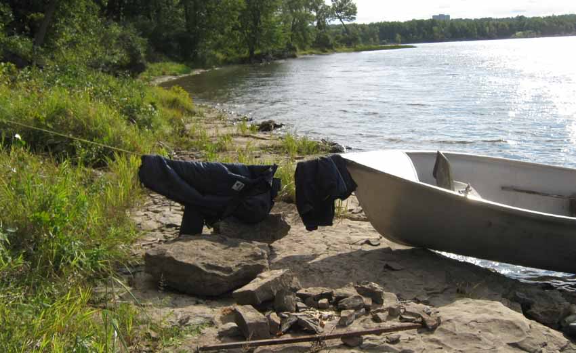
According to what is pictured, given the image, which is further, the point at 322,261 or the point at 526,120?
the point at 526,120

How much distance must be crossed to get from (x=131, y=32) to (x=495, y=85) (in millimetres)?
20361

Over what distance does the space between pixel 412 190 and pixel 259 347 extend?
2709 millimetres

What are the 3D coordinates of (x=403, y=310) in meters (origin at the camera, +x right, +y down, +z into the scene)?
(0.83, 0.96, 4.35)

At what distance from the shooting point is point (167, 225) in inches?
256

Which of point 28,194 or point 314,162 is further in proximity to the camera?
point 314,162

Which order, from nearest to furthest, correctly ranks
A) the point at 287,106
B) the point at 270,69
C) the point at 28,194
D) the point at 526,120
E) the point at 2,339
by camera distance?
the point at 2,339, the point at 28,194, the point at 526,120, the point at 287,106, the point at 270,69

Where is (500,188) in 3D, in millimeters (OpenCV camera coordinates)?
(2587, 140, 7395)

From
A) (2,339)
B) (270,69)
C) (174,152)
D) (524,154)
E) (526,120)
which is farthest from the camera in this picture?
(270,69)

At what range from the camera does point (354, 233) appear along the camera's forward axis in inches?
269

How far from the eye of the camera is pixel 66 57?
2003 centimetres

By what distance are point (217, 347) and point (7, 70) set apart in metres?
10.8

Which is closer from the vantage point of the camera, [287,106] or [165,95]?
[165,95]

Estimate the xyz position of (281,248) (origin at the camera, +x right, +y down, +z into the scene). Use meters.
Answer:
(-0.06, 0.73, 6.12)

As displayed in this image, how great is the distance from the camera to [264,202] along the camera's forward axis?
589 centimetres

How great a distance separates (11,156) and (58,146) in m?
2.14

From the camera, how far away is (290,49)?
71.5 m

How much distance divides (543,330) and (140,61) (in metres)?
31.7

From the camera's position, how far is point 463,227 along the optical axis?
5.86 meters

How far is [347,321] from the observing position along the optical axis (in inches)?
161

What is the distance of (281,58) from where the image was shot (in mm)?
65812

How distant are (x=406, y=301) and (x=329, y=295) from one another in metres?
0.64

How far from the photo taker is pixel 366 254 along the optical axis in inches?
239
